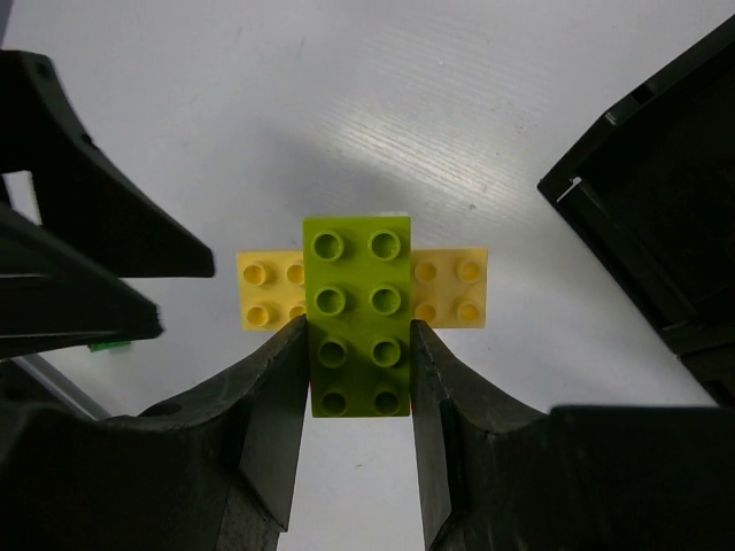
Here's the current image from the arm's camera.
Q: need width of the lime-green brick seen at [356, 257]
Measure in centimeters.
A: 3 cm
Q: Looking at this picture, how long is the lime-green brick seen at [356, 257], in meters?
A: 0.06 m
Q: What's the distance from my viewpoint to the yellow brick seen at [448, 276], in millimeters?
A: 166 mm
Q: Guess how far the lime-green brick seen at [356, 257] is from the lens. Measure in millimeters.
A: 139 mm
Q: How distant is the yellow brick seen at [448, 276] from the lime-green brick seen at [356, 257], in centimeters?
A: 4 cm
